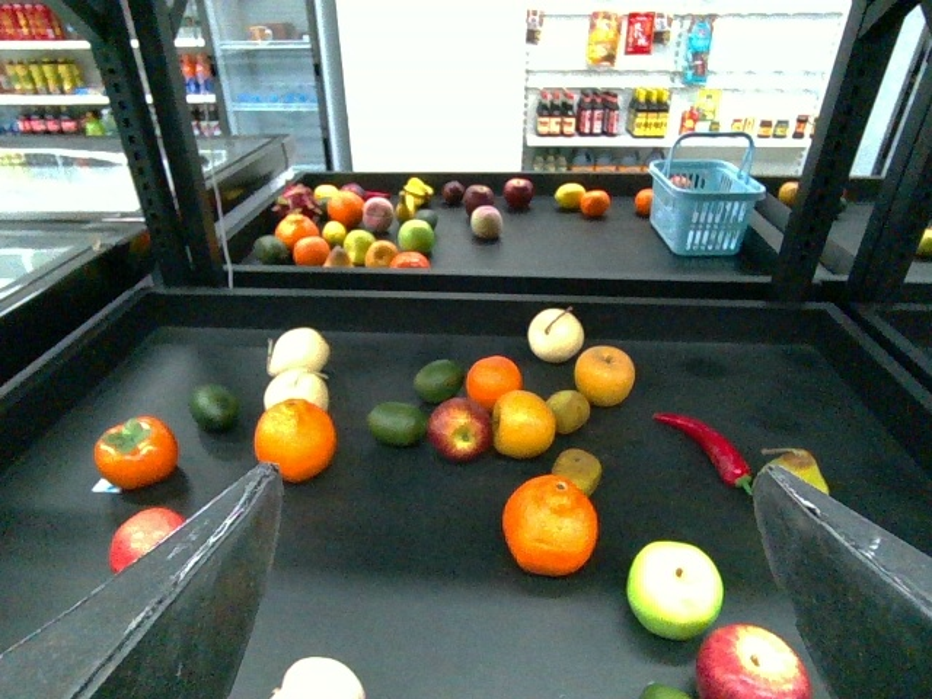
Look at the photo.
[request] Give your best guess for how wide the red apple at x=459, y=428 is. I need it in cm.
[reply] 8.0 centimeters
[request] I'm trying to figure out if the black shelf at x=439, y=584 or the yellow lemon-like fruit at x=523, y=423 is closer to the camera. Which?
[reply] the black shelf
